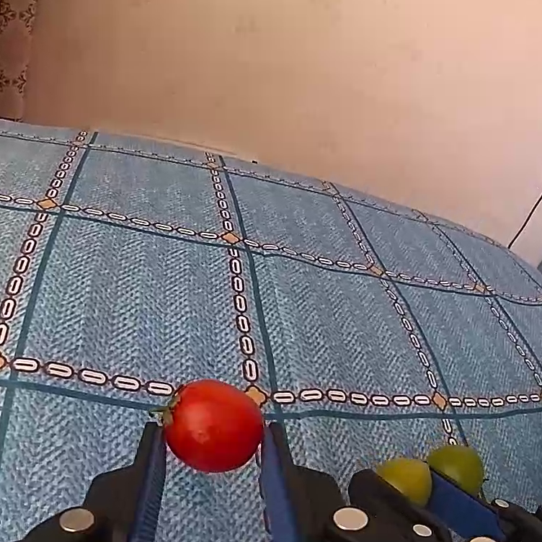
Query: To avoid crossing, the arm entering from the image's right edge should take which object, the green fruit at (409, 476) or the red tomato at (212, 424)?
Result: The green fruit.
Query: If this photo were flipped left to right, which half would the green fruit at (409, 476) appear in, right or left?
Result: Left.
